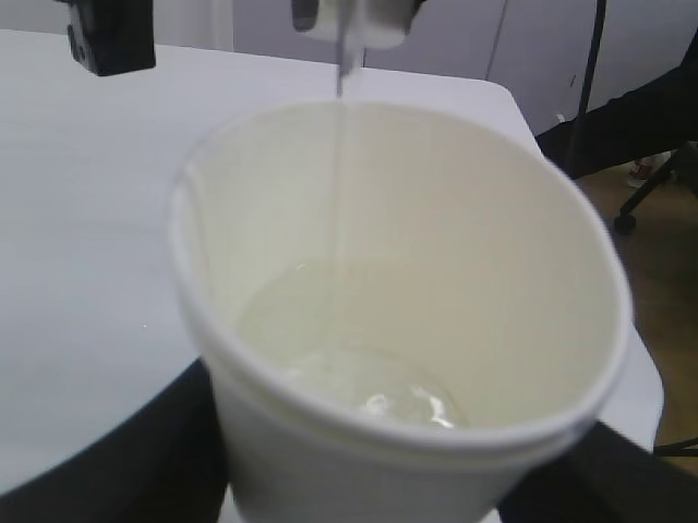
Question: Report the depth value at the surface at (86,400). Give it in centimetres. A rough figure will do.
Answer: 22 centimetres

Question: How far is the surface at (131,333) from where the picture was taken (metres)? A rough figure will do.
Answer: 0.25 metres

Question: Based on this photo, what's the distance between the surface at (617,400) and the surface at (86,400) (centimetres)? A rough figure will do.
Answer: 23 centimetres

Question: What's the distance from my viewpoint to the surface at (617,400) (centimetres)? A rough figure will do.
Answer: 25 centimetres

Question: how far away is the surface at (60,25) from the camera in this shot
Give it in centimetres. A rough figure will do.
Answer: 67 centimetres

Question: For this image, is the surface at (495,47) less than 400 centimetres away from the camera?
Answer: yes

